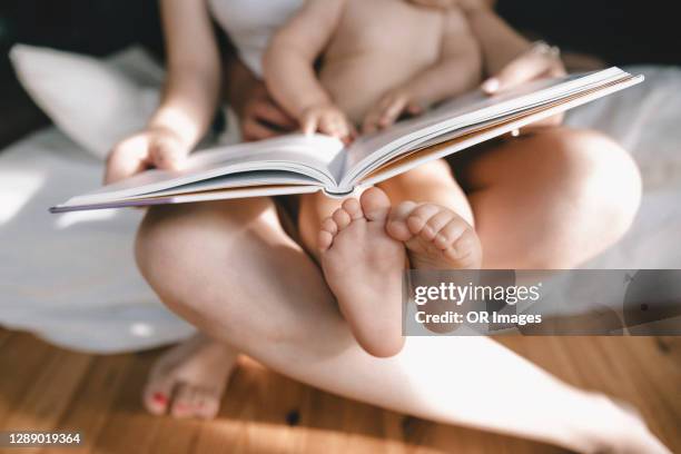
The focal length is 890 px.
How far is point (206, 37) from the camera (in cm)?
108.1
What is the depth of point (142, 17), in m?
1.267
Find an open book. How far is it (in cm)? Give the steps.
Pixel: (357, 157)
Edge pixels: (55, 210), (642, 77)
Apparent size = sqrt((642 - 55)^2 + (210 - 77)^2) = 602 px
Actual size ≈ 47.1 cm
Depth = focal length * actual size / apparent size = 890 * 47.1 / 602 = 69.6 cm
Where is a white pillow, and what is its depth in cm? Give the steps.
Pixel: (90, 92)
Edge pixels: (16, 71), (154, 109)
Apparent size = sqrt((154 - 16)^2 + (109 - 71)^2) = 143 px
Actual size ≈ 17.4 cm
Depth = focal length * actual size / apparent size = 890 * 17.4 / 143 = 108.3 cm
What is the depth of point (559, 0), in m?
1.260
